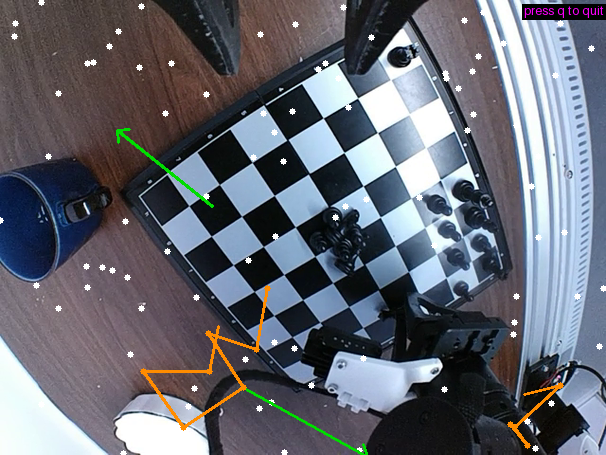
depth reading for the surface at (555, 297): 13.2 in.
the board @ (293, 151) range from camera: 9.6 in.
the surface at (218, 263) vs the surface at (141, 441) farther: The surface at (141, 441).
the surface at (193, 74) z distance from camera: 9.1 in.
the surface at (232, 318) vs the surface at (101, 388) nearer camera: The surface at (232, 318).
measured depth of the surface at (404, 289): 11.5 in.
